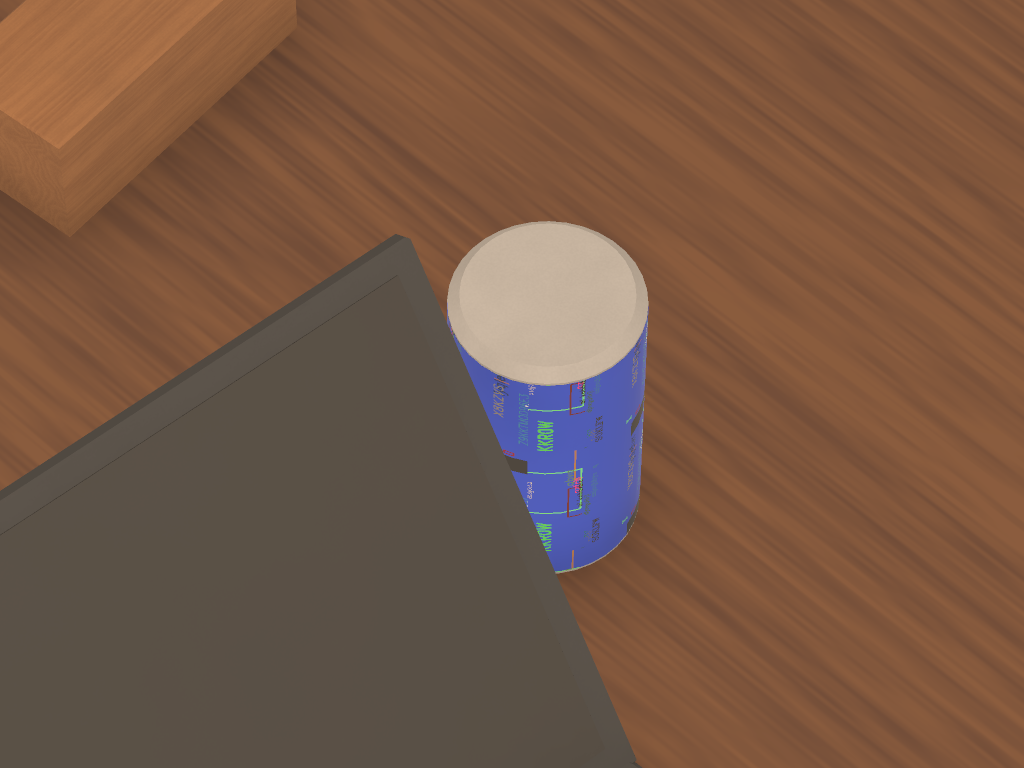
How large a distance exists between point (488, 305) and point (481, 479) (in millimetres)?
62

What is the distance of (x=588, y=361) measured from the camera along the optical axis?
1488 mm

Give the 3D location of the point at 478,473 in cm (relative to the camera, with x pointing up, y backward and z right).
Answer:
(-2.9, -147.3, -1.1)

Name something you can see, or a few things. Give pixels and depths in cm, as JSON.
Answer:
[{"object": "can", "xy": [559, 376], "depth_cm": 148.7}]

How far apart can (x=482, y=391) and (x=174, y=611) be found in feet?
0.466

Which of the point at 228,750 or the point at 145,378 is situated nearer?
the point at 228,750

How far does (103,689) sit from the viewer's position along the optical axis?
4.644 ft

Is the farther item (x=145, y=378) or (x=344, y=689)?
(x=145, y=378)

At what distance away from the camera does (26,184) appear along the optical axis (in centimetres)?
166.1

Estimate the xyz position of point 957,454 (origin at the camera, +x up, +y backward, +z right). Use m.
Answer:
(-0.025, -1.614, 0.157)

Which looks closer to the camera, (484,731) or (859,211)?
(484,731)

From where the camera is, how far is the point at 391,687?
1.472 metres

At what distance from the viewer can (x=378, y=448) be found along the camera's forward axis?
1451 mm

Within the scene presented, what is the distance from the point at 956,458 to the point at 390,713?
25.3 cm

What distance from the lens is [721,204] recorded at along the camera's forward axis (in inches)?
66.04

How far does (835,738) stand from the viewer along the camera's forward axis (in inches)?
60.94

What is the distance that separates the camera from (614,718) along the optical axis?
1522 mm

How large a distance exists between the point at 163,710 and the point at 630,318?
8.01 inches
